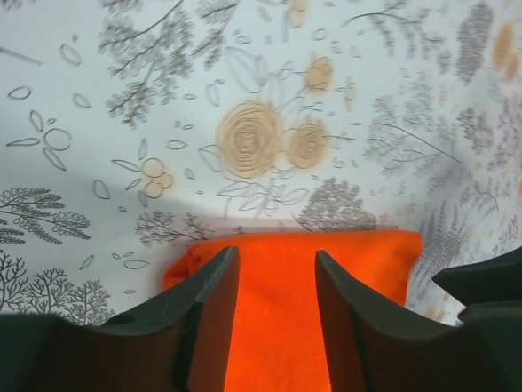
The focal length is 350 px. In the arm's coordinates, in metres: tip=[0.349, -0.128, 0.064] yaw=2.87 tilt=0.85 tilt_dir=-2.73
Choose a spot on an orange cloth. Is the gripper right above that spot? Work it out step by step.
Orange cloth: at (277, 385)
Going straight down, the gripper lands at: (217, 224)
Error right in the picture ~ 0.025 m
Error up in the picture ~ -0.116 m
Picture right, in the arm's axes = (cos(yaw), sin(yaw)) = (cos(2.87), sin(2.87)) = (-0.963, 0.268)
Picture up, in the arm's axes = (-sin(yaw), cos(yaw)) = (-0.268, -0.963)
Move = error right * picture right + error up * picture up = 0.025 * (-0.963, 0.268) + (-0.116) * (-0.268, -0.963) = (0.007, 0.118) m
Goal = tip + move = (0.349, -0.128) + (0.007, 0.118) = (0.356, -0.010) m
Length of the move = sqrt(0.007**2 + 0.118**2) = 0.118 m
Lined up (within 0.02 m)? 0.118 >= 0.02, so no
